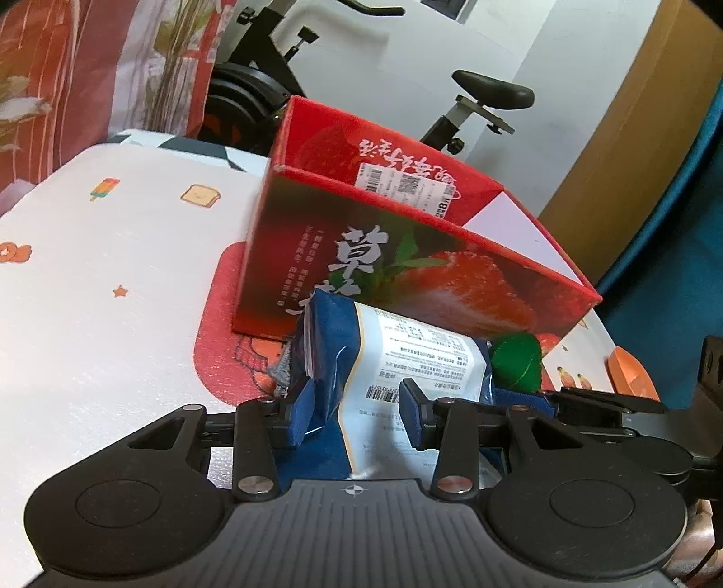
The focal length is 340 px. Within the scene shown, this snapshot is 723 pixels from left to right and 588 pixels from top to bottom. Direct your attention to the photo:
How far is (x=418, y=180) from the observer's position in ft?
1.304

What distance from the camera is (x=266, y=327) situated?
0.231 meters

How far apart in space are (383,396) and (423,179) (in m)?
0.315

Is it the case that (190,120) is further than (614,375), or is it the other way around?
(190,120)

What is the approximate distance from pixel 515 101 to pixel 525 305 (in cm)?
77.5

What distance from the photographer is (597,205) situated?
66.9 centimetres

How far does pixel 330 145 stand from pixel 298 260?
223 millimetres

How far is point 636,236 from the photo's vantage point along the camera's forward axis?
72.9 cm

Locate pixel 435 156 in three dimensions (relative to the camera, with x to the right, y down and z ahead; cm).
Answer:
(9.9, -18.2, 38.0)

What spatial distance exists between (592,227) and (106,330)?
980 mm

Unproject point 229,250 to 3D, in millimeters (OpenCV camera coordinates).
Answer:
(-116, -50, 292)

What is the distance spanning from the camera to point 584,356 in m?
0.450

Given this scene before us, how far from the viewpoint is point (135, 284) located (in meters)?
0.221

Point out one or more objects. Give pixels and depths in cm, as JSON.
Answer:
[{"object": "red box", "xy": [407, 267], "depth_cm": 20.7}, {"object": "blue bag", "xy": [384, 376], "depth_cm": 17.0}, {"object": "table", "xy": [113, 281], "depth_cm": 21.2}]

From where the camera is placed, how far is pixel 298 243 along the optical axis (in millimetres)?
186

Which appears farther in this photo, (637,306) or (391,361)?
(637,306)

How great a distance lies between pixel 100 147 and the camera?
32.7 centimetres

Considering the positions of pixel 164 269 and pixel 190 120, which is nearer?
pixel 164 269
